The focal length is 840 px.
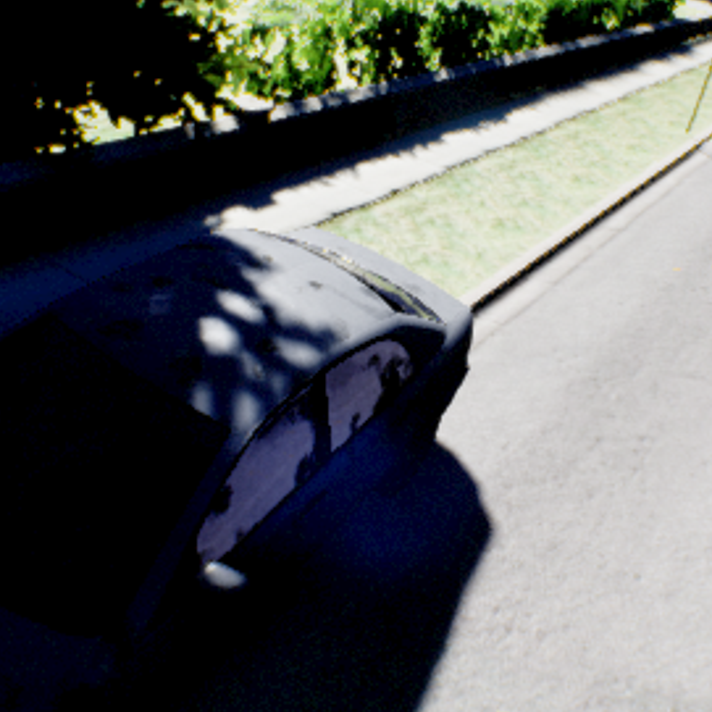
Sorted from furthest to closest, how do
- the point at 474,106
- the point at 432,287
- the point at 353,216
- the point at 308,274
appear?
the point at 474,106 → the point at 353,216 → the point at 432,287 → the point at 308,274

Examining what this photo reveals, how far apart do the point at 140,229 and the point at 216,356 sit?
469cm

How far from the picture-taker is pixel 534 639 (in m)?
5.29

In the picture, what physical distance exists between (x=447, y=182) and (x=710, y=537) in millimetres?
6400

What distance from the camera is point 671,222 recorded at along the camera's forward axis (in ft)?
38.9

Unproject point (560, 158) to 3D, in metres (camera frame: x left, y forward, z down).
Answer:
(-3.31, 13.03, -3.18)

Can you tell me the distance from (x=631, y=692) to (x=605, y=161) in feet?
33.1

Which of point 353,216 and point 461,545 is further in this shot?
point 353,216

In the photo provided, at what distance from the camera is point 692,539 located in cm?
625

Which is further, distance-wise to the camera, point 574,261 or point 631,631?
point 574,261

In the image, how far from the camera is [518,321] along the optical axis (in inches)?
340

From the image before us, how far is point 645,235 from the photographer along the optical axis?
36.9 ft

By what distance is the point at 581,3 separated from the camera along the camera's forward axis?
1885 centimetres

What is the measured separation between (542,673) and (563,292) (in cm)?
515

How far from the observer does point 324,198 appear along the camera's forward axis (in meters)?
10.1

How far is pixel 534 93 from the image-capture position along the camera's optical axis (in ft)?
53.4

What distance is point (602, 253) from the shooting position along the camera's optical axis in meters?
10.5

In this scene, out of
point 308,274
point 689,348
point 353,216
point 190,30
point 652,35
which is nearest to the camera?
point 308,274

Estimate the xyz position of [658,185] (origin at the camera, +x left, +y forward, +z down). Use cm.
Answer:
(-495, 1318, -280)

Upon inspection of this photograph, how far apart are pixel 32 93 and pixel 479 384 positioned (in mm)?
5397

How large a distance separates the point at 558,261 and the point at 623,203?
2.86 meters

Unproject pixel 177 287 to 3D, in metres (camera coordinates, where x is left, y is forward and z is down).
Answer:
(0.99, 4.81, -0.40)
